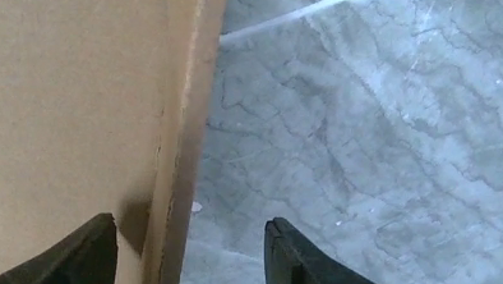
Operator: What is the separation between the fingertips and the cardboard at pixel x=9, y=21?
Robot: 8 cm
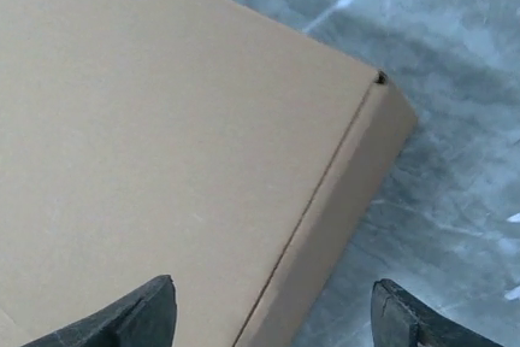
Operator: What is the separation between the fingertips and the cardboard at pixel x=110, y=129?
Robot: 11 cm
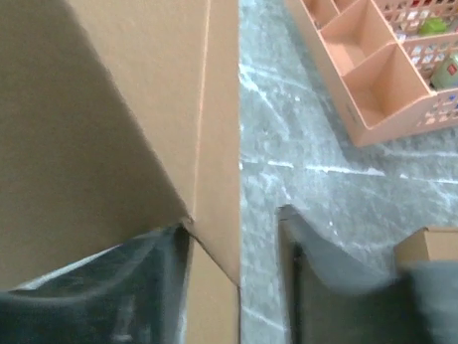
Operator: What is the separation between the fingertips and the cardboard at pixel x=431, y=244?
Robot: 29 cm
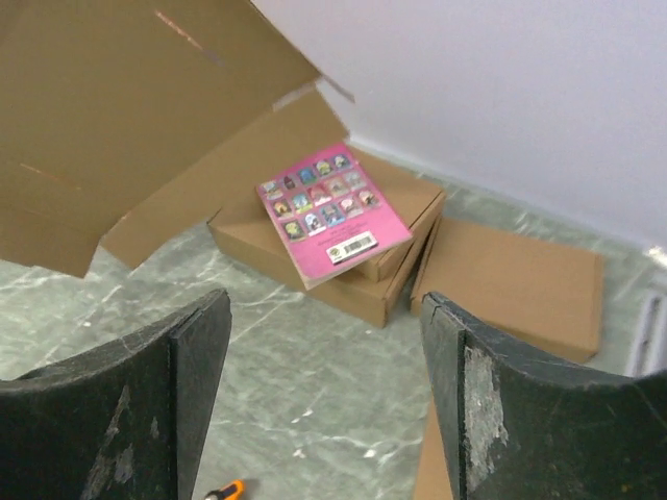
Operator: What is the separation between the fingertips and the box at pixel x=536, y=289?
Robot: 39 cm
